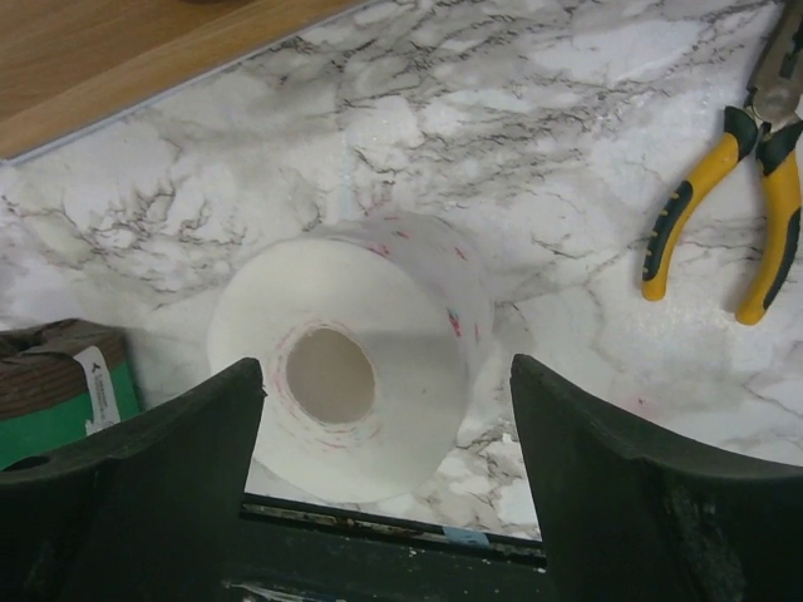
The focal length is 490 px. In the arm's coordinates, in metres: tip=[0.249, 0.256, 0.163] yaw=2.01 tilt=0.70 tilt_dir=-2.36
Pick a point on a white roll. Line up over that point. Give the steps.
White roll: pixel (364, 319)
Going straight down, the gripper lands at: (412, 338)
Offset right in the image ≈ -0.018 m
Offset up in the image ≈ 0.007 m
Image right, in the arm's axes = (cos(yaw), sin(yaw)) = (cos(2.01), sin(2.01)) = (-0.425, 0.905)
Image up, in the arm's axes = (-sin(yaw), cos(yaw)) = (-0.905, -0.425)
Move = offset right × image right + offset up × image up = -0.018 × (-0.425, 0.905) + 0.007 × (-0.905, -0.425) = (0.001, -0.019) m
New position = tip + move = (0.249, 0.256) + (0.001, -0.019) = (0.250, 0.237) m
Length of the move = √(0.001² + (-0.019)²) = 0.019 m
Lined up already (within 0.02 m)? 0.019 < 0.02, so yes
